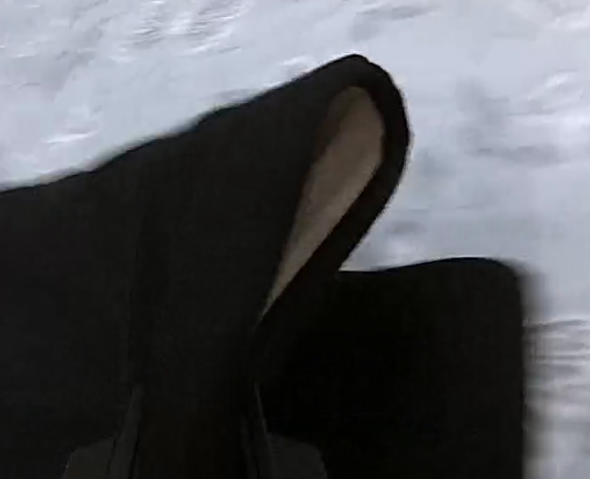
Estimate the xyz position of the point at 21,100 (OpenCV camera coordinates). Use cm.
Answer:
(-26.0, -13.9, 47.7)

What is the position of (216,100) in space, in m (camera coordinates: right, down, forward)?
(-0.052, -0.095, 0.366)

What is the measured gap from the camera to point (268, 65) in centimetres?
37.3

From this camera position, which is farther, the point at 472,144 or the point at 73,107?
the point at 73,107

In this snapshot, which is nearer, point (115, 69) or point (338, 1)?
point (338, 1)

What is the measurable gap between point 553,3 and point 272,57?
20.9 centimetres

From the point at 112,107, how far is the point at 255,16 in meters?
0.14

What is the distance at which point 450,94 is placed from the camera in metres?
0.30

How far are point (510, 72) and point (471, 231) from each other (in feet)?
0.39

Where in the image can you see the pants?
[161,300]

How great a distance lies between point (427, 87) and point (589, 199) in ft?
0.40

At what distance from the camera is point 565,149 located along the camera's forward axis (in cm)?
25.7

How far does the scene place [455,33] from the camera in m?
0.34

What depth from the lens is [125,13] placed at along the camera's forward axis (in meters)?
0.52

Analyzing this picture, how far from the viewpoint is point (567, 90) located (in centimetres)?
28.1

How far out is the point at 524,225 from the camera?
240mm

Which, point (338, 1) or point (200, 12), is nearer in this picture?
point (338, 1)

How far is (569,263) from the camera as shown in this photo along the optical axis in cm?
22.2
